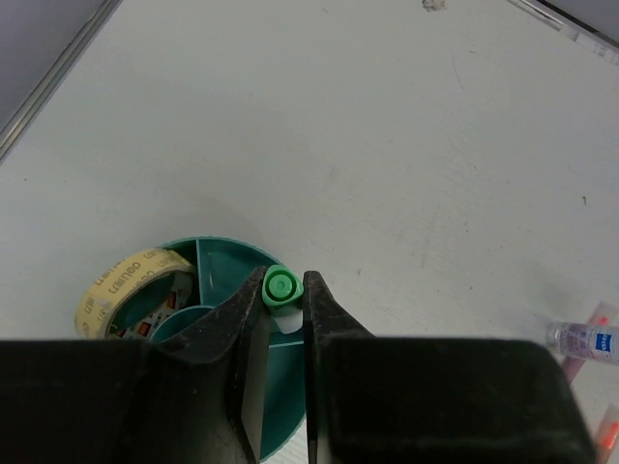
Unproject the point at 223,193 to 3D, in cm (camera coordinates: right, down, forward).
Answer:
(-7.2, -3.8, 34.7)

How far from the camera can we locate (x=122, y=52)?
0.355 m

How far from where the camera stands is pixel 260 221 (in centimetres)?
34.8

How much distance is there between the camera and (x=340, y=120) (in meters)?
0.373

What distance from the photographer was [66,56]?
353 mm

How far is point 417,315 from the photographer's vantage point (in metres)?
0.354

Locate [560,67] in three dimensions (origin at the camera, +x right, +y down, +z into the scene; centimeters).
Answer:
(28.8, -18.8, 41.9)

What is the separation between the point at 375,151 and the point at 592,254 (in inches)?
9.85

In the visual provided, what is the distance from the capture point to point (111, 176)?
13.24 inches

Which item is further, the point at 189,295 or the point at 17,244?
the point at 17,244

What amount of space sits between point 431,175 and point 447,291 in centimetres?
11.5

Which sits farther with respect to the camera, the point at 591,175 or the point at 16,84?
the point at 591,175

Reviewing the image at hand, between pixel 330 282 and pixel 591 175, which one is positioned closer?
pixel 330 282

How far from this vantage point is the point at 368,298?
350 millimetres

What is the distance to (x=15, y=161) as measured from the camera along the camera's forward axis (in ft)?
1.074

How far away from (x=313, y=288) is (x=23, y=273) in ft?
1.010

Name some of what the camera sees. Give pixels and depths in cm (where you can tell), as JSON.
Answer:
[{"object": "yellow tape roll", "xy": [125, 280], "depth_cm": 20.7}, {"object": "green-capped marker", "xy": [280, 287], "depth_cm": 12.3}, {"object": "teal cup", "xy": [215, 259]}]

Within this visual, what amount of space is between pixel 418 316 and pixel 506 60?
0.973ft
